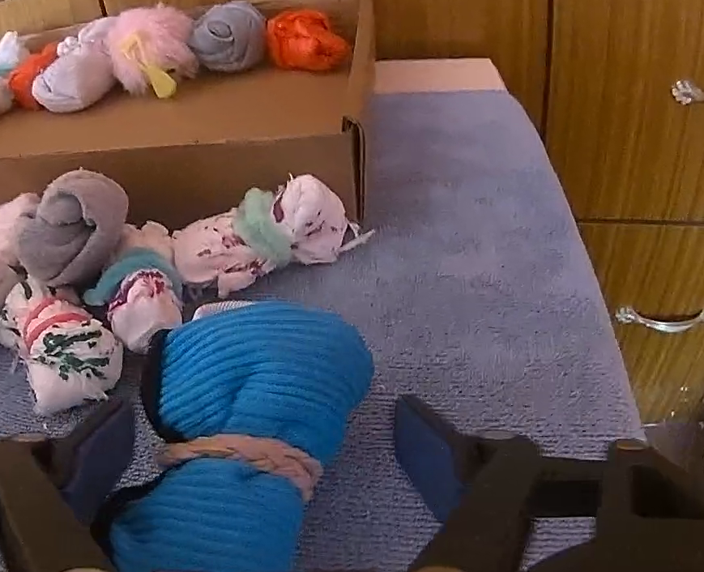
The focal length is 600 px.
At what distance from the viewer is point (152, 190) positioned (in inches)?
9.13

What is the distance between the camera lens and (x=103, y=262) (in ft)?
0.633

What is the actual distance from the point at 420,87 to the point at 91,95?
204 millimetres

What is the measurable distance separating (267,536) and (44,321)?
0.385 feet

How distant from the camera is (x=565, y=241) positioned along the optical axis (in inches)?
9.25

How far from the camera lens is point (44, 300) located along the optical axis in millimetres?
188

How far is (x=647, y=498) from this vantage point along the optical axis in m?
0.079

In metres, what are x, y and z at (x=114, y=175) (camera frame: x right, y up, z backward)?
(-0.095, 0.045, -0.227)

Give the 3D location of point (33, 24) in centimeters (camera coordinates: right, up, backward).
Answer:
(-23.7, 20.0, -37.8)

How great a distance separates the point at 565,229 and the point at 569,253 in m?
0.017

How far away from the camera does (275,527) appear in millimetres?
108

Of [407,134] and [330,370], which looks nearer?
[330,370]

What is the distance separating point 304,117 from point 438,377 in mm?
183

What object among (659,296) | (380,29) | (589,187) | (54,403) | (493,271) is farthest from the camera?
(659,296)

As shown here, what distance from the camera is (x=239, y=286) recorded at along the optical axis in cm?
22.1

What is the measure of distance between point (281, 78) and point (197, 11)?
82 millimetres

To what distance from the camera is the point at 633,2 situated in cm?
33.1

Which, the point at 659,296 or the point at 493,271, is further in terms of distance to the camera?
the point at 659,296

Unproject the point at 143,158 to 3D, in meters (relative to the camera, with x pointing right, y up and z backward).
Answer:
(-0.081, 0.050, -0.223)

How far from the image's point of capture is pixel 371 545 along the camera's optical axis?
14.7 centimetres

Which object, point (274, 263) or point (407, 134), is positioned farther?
point (407, 134)

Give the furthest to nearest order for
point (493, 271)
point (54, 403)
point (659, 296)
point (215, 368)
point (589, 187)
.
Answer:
point (659, 296) > point (589, 187) > point (493, 271) > point (54, 403) > point (215, 368)
